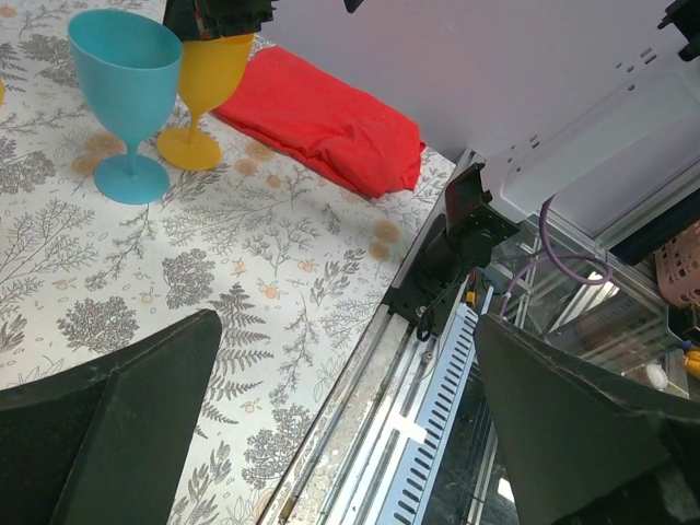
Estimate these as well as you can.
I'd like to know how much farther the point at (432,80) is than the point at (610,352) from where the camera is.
Roughly 10.8 centimeters
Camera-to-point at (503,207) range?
Roughly 43.0 centimeters
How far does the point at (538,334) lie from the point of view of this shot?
Roughly 58.6 centimeters
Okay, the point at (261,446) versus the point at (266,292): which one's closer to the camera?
The point at (261,446)
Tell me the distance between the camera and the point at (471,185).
Roughly 46.0 centimeters
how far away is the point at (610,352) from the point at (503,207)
Roughly 34.9 centimeters
